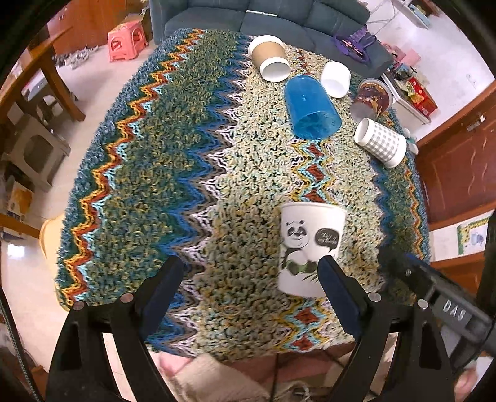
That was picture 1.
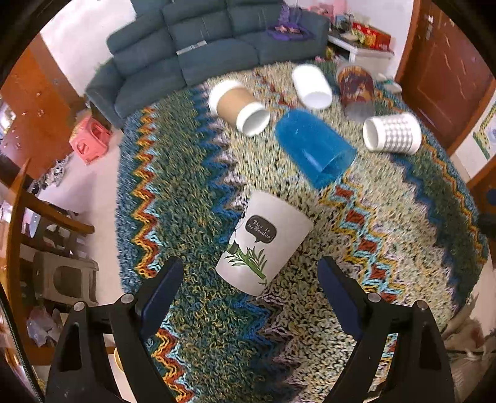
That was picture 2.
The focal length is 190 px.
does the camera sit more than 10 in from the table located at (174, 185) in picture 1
No.
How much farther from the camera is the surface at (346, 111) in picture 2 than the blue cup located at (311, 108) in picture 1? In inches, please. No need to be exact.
2
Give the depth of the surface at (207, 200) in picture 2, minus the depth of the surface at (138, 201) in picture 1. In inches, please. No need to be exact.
2
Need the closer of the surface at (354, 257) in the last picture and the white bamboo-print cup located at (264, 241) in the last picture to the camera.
white bamboo-print cup located at (264, 241) in the last picture
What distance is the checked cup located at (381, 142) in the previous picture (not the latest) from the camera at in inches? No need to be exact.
9
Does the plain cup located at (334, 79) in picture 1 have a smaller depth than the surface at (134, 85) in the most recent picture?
Yes.
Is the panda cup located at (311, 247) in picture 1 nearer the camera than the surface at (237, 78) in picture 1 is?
Yes.
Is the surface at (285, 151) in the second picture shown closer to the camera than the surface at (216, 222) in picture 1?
No.
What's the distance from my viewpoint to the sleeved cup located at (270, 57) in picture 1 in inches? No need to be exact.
9
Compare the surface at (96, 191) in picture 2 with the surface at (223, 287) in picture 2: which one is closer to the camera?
surface at (223, 287) in picture 2
